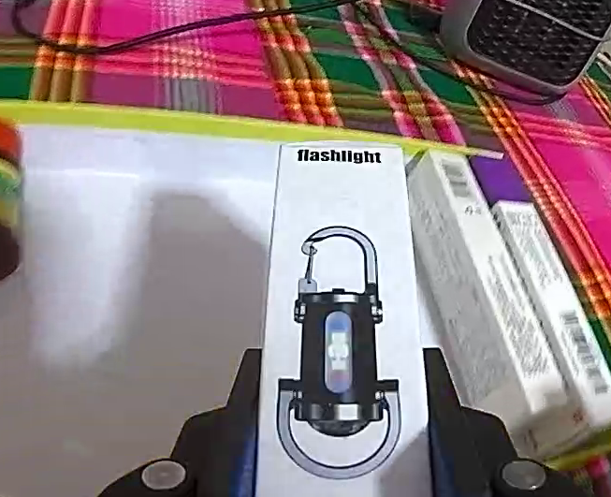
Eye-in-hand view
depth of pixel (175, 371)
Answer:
0.188 m
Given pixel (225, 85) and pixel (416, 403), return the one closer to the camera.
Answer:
pixel (416, 403)
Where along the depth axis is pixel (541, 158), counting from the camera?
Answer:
0.341 m
